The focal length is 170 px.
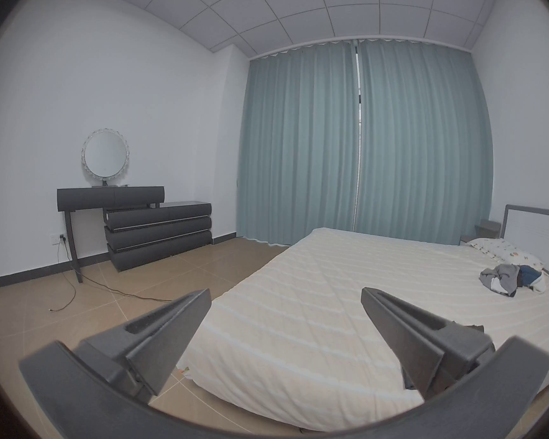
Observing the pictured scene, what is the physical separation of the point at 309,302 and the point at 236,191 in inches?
84.34

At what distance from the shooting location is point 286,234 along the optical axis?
2156mm

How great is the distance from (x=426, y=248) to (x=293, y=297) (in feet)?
4.040

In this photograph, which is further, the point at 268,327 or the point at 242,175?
the point at 242,175

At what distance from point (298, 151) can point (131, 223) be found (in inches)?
76.53

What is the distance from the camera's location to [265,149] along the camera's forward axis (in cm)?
212.5

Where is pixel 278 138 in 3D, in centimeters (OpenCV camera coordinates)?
(4.2, -105.4, 202.2)

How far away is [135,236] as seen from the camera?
4.140ft

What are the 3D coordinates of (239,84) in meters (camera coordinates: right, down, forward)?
(-0.550, -1.987, 1.991)

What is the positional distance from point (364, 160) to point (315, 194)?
67.9 cm

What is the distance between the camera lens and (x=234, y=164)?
2283 mm

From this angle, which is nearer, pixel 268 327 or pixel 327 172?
pixel 268 327

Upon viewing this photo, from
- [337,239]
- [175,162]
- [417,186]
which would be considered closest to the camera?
[337,239]

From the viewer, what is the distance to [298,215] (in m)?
2.042

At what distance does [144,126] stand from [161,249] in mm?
1302

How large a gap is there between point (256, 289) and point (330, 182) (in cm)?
157.6

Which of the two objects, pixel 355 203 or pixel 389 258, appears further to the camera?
pixel 355 203

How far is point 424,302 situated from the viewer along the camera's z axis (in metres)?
0.427

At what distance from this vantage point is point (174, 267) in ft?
4.664

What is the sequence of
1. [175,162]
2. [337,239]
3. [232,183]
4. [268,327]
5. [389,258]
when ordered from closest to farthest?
[268,327] → [389,258] → [337,239] → [175,162] → [232,183]

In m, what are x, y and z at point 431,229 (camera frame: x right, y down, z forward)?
(1.690, 0.132, 1.343)

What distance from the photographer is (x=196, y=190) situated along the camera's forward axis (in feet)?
6.979

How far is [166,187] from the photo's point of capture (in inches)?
68.86
